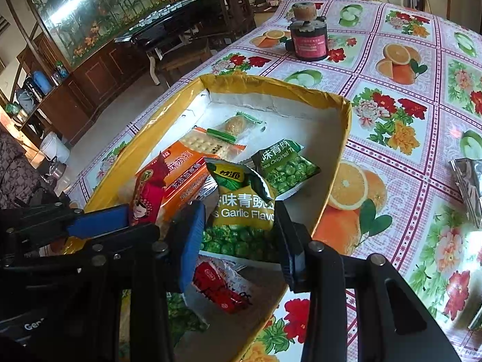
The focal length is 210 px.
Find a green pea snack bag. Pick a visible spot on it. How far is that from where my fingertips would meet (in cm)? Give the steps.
Where the fingertips would meet: at (239, 209), depth: about 12.9 cm
Green pea snack bag: at (281, 164), depth: about 15.7 cm
Forward = object depth - fingertip depth = 15.7 - 12.9 = 2.8 cm
Right of the fingertips: about 3.2 cm
Down from the fingertips: about -2.6 cm
Straight-line distance = sqrt(forward^2 + right^2 + down^2) = sqrt(2.8^2 + 3.2^2 + (-2.6)^2) = 5.0 cm
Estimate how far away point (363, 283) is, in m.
0.059
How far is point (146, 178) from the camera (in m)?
0.126
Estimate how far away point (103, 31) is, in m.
2.005
